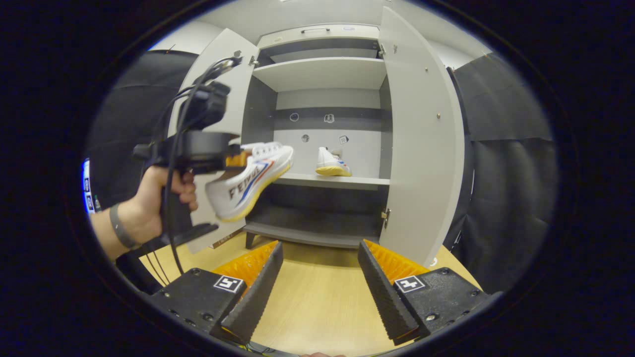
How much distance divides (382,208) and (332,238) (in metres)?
0.188

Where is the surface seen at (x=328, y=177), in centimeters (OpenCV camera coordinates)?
(2.4, -1.4, 41.3)

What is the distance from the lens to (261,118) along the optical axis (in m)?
0.568

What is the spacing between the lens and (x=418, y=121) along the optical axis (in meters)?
0.207

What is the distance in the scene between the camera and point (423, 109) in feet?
0.591

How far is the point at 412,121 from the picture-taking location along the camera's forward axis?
0.775 feet

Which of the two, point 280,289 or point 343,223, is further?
point 343,223

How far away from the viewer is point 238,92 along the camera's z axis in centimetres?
39.2

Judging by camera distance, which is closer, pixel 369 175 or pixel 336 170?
pixel 336 170

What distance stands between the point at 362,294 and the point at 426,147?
42.3cm

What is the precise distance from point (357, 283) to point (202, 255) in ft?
1.774

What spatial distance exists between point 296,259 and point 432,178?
492mm

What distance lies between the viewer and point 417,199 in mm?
219

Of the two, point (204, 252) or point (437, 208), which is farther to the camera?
point (204, 252)

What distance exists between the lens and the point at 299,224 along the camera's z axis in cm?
53.5

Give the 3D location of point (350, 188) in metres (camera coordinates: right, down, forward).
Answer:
(0.134, 0.029, 0.662)

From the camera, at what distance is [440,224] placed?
0.138m
